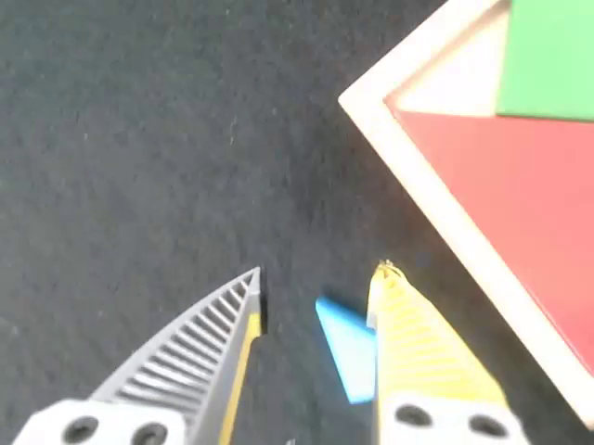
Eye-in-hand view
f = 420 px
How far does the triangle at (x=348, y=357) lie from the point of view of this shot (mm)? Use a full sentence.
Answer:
The camera sees the triangle at (x=348, y=357) at a depth of 159 millimeters.
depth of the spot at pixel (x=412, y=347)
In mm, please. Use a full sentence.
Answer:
Relative to the camera, the spot at pixel (x=412, y=347) sits at a depth of 95 millimeters.
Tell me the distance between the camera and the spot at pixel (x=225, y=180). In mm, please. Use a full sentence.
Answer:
The camera is separated from the spot at pixel (x=225, y=180) by 179 millimeters.
